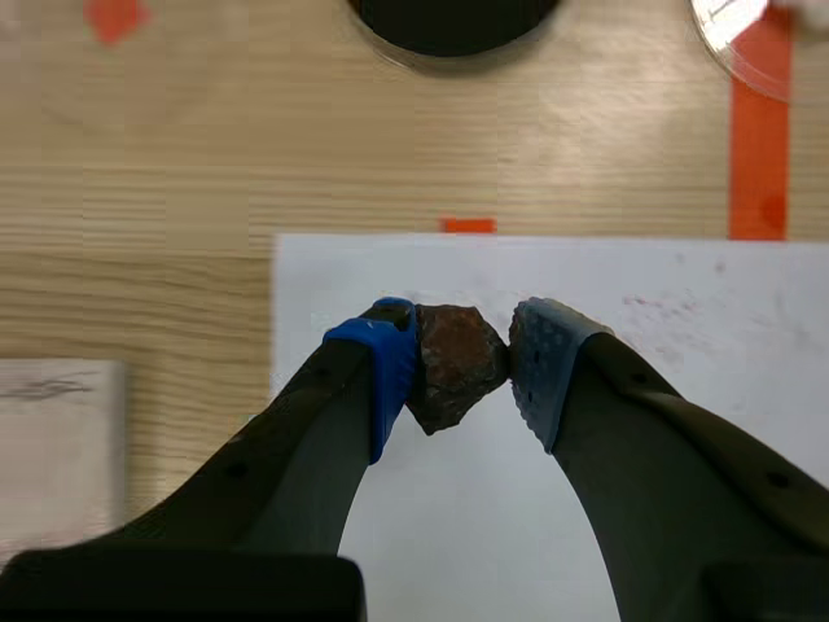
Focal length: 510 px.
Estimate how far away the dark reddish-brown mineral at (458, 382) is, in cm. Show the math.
Physical span ~ 3.1 cm
Endpoints: (454, 425), (465, 308)
Apparent span = sqrt((465 - 454)**2 + (425 - 308)**2) = 118 px
Distance = focal length * physical span / apparent span = 510 * 3.1 / 118 = 13.4 cm
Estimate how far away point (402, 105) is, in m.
0.186
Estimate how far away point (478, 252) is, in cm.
18.4
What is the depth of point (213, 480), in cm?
7.4
